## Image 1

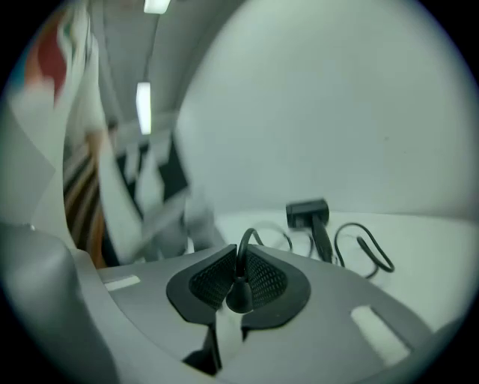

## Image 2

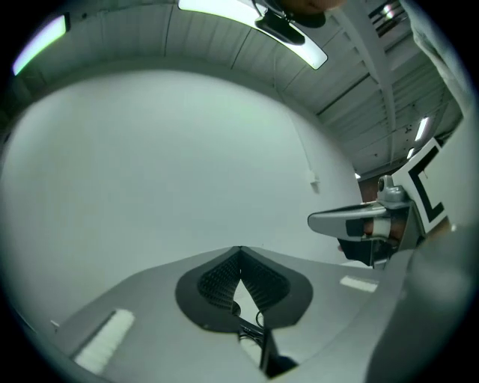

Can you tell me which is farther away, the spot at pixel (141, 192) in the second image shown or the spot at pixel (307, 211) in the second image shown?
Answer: the spot at pixel (307, 211) in the second image shown
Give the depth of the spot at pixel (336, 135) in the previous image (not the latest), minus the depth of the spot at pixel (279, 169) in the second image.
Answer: -0.354 metres
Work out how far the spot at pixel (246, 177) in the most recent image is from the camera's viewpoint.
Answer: 0.520 metres
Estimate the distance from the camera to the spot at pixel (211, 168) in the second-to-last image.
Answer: 1.017 metres
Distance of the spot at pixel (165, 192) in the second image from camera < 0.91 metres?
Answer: yes
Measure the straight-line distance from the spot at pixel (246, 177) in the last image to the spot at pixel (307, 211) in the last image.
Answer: 0.444 metres
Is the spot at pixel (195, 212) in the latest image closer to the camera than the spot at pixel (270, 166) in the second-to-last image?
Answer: yes
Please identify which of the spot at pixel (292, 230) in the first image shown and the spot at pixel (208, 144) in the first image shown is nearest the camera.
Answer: the spot at pixel (292, 230) in the first image shown
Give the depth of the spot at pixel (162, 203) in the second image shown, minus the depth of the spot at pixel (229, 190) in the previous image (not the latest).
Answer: -0.502 metres
